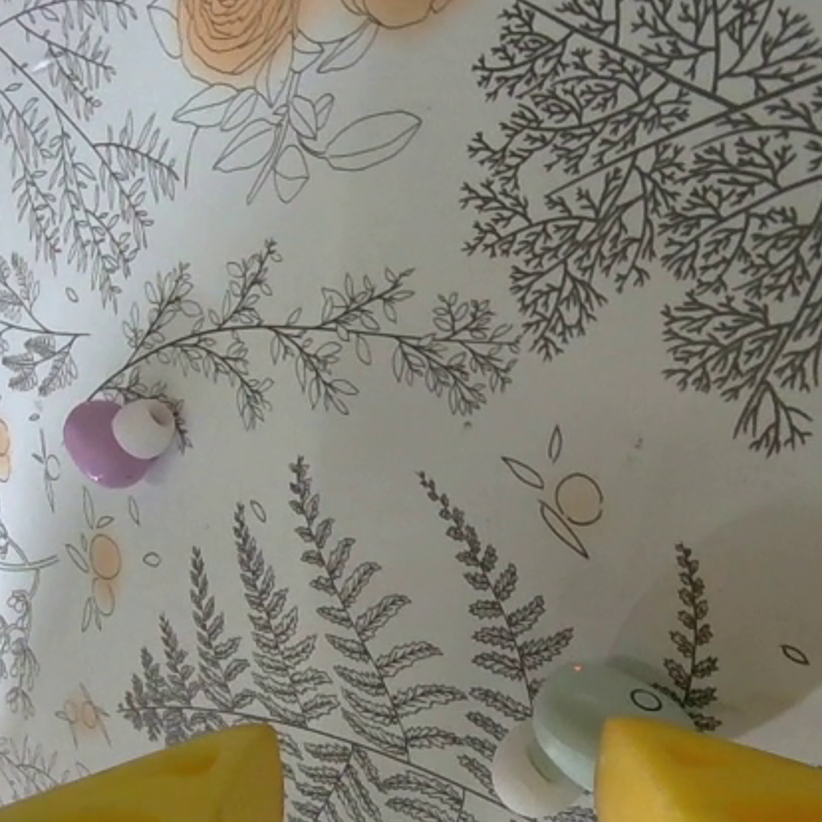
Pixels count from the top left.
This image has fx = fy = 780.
Question: Quick one, camera's view: which side of the lilac earbud at pixel (114, 439) is closer to the gripper, left or right?
A: left
B: right
Answer: B

Question: Which of the gripper's sides, left or right, faces away from the lilac earbud at pixel (114, 439) from the wrist camera's view?
A: right
B: left
Answer: A

